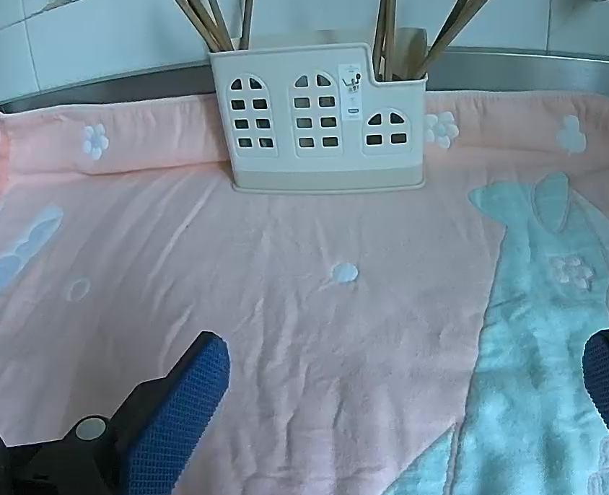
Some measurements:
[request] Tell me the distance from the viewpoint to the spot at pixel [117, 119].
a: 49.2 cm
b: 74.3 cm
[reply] a
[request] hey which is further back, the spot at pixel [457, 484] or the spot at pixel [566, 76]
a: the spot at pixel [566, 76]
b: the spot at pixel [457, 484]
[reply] a
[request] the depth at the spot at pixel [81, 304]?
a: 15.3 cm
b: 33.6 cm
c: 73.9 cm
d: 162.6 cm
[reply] b
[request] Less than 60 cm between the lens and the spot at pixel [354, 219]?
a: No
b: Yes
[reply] b
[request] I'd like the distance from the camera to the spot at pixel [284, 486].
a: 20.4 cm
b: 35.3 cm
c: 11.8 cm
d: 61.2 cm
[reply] a
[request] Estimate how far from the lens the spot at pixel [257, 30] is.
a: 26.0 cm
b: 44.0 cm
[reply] b
